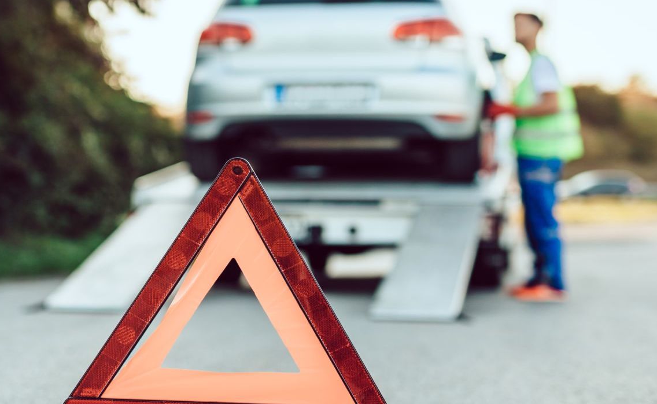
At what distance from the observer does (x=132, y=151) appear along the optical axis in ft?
60.9

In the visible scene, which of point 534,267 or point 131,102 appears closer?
point 534,267

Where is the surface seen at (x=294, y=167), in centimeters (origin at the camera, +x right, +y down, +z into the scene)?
(-30, -30, 971)

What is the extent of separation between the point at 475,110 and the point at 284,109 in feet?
4.72

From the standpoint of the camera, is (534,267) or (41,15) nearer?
(534,267)

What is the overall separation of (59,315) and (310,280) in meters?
4.94

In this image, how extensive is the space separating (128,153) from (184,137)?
10.2 metres

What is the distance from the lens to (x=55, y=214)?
55.1 ft

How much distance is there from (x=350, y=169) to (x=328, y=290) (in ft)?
4.09

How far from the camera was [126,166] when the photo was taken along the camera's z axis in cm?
1862

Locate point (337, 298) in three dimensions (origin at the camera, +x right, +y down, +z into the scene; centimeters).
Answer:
(7, 83, 950)

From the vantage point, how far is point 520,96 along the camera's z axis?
9.13 m

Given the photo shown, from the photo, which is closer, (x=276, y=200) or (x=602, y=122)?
(x=276, y=200)

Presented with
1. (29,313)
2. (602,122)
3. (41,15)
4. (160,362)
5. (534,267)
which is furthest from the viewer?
(602,122)

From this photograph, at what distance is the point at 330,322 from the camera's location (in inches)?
128

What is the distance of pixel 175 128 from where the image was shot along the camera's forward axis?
20.5 meters

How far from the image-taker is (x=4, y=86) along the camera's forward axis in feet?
52.3

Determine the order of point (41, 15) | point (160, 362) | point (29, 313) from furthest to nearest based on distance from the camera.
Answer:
1. point (41, 15)
2. point (29, 313)
3. point (160, 362)

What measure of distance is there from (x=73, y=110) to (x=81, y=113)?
326mm

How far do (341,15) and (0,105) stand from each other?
9.17 meters

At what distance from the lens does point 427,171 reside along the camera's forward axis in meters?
9.37

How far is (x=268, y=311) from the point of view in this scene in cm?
330

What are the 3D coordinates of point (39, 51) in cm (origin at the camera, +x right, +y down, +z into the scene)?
(-427, -223, 1614)
